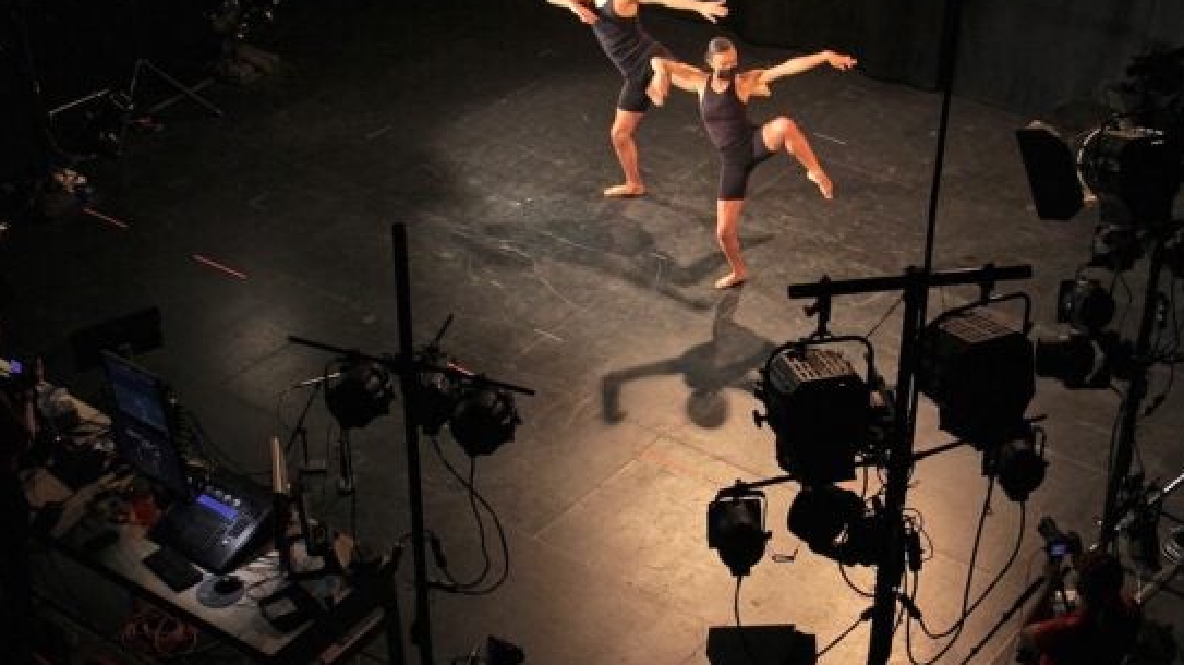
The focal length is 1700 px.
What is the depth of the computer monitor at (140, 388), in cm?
618.0
